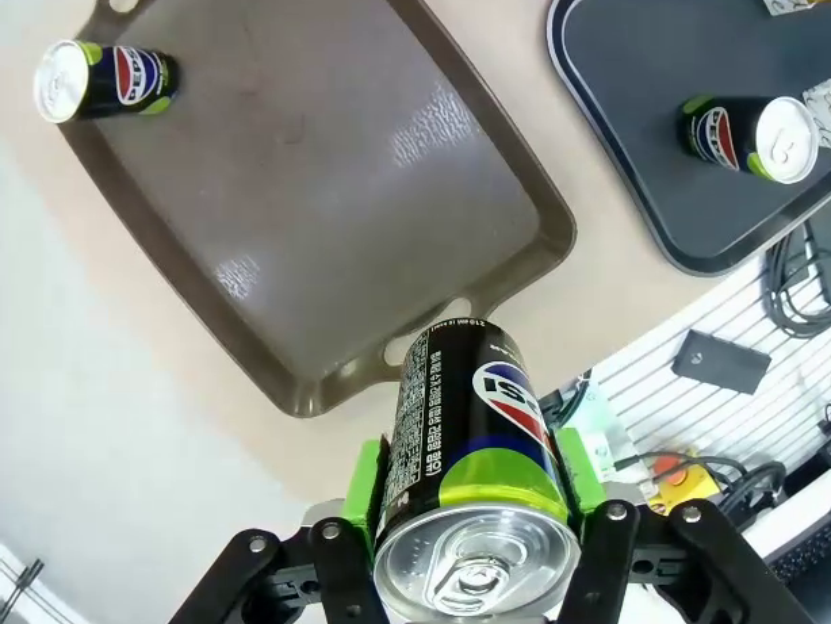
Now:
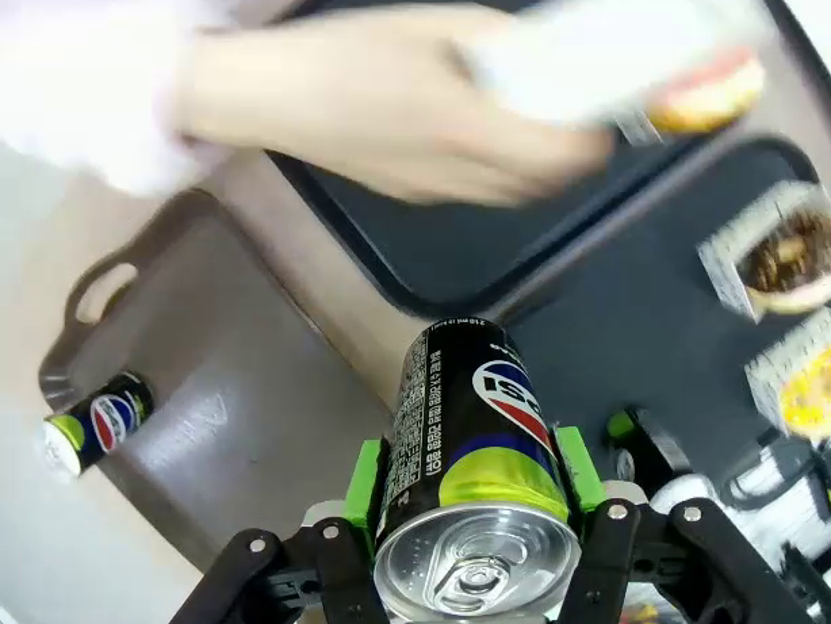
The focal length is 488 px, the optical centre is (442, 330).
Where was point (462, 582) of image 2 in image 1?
moved
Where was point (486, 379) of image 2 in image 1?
moved
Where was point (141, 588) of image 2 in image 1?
[118, 378]
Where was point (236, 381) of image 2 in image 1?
[279, 42]
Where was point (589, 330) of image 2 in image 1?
[657, 9]
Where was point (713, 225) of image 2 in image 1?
out of view
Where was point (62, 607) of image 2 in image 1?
[28, 442]
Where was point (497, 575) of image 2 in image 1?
moved
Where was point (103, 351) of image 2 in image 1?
[129, 41]
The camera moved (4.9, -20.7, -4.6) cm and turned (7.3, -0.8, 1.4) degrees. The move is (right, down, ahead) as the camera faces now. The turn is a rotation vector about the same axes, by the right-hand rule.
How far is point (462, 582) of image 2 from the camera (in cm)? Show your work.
In image 1: it moved, so can't triangulate
Depth by eye ≈ 10.3 cm
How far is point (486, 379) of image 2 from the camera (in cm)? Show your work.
In image 1: it moved, so can't triangulate
Depth by eye ≈ 14.0 cm
